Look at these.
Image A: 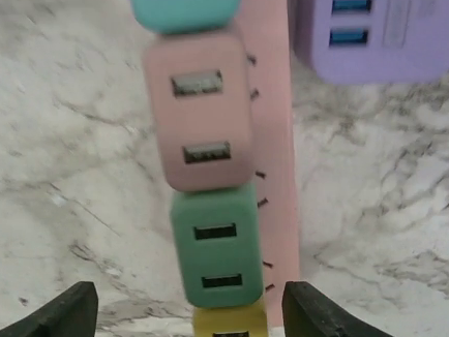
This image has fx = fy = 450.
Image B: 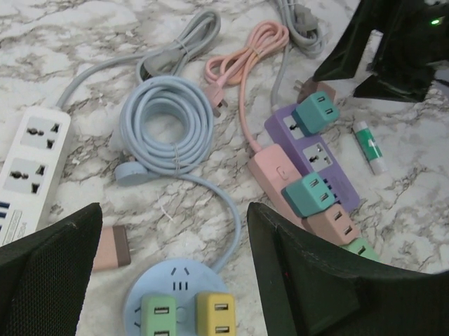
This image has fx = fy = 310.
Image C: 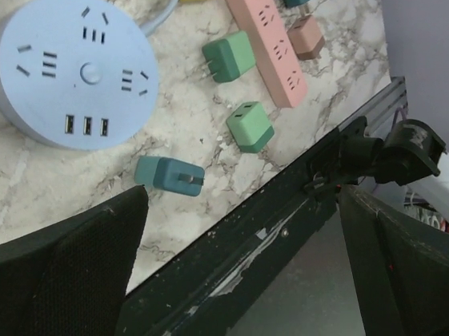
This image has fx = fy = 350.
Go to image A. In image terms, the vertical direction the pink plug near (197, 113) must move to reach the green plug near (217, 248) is down.
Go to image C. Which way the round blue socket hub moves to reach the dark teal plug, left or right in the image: right.
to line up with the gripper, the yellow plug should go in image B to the left.
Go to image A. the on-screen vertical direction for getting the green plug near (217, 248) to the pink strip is up
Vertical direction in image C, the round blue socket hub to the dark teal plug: down.
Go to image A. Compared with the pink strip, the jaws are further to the left in the image.
